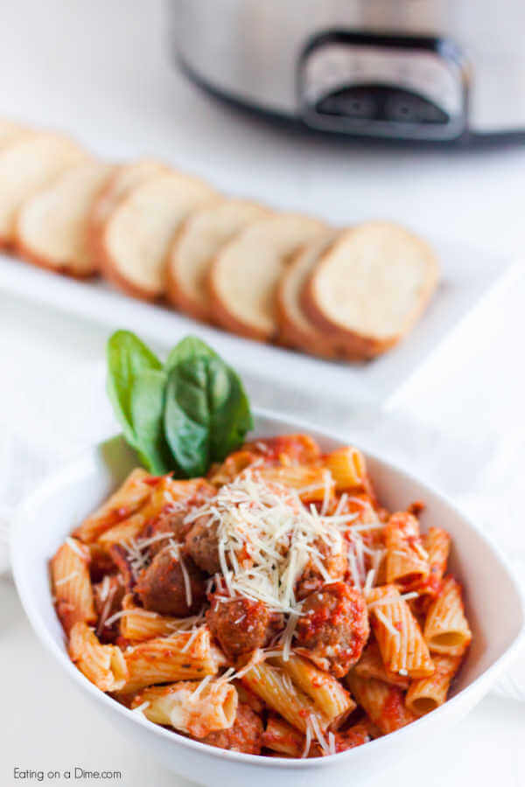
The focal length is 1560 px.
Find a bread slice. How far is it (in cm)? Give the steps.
Position in the image: (370, 286)
Edge pixels: (328, 333), (417, 237)
Size in pixels = sqrt((417 - 328)^2 + (333 - 237)^2) = 131 px
Real size ≈ 6.4 cm
Depth = focal length * real size / size in pixels = 1560 * 6.4 / 131 = 76.2 cm
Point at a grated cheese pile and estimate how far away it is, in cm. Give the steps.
Position in the image: (269, 539)
Edge pixels: (214, 498), (328, 581)
Size in pixels = sqrt((328 - 214)^2 + (581 - 498)^2) = 141 px
Real size ≈ 4.6 cm
Depth = focal length * real size / size in pixels = 1560 * 4.6 / 141 = 50.9 cm
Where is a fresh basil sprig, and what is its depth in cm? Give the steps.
Position in the image: (177, 404)
Edge pixels: (108, 346), (233, 449)
Size in pixels = sqrt((233 - 108)^2 + (449 - 346)^2) = 162 px
Real size ≈ 6.2 cm
Depth = focal length * real size / size in pixels = 1560 * 6.2 / 162 = 59.7 cm
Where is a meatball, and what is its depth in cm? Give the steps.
Position in the image: (333, 628)
Edge pixels: (329, 672), (338, 582)
Size in pixels = sqrt((338 - 329)^2 + (672 - 582)^2) = 90 px
Real size ≈ 2.8 cm
Depth = focal length * real size / size in pixels = 1560 * 2.8 / 90 = 48.5 cm
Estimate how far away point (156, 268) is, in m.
0.790
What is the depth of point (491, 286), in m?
0.774
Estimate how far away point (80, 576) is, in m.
0.535
